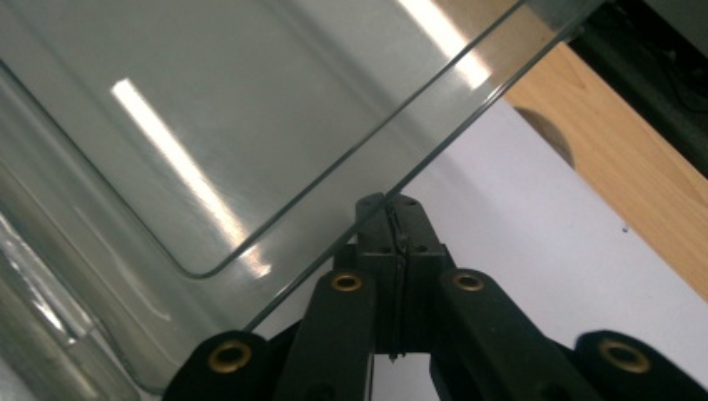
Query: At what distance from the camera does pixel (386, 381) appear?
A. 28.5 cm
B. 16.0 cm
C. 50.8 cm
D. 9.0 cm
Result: D.
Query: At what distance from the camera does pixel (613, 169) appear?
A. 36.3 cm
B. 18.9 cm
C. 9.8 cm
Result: B.
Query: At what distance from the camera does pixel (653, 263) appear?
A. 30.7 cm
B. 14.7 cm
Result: B.
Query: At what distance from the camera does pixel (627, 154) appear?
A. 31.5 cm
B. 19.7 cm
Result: B.
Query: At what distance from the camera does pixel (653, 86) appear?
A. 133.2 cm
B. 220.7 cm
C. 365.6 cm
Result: A.
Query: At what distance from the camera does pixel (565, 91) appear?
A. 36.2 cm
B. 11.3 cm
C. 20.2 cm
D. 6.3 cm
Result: C.
